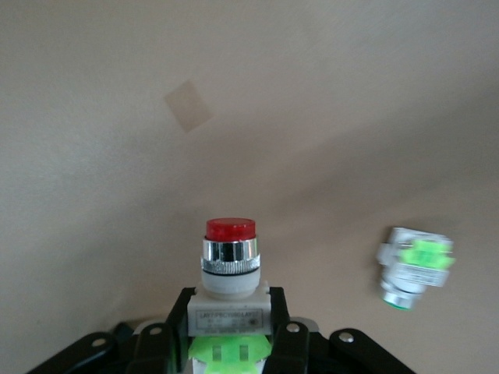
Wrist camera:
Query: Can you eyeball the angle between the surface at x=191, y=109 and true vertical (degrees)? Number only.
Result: 89
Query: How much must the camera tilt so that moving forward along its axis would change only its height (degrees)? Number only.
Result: 19
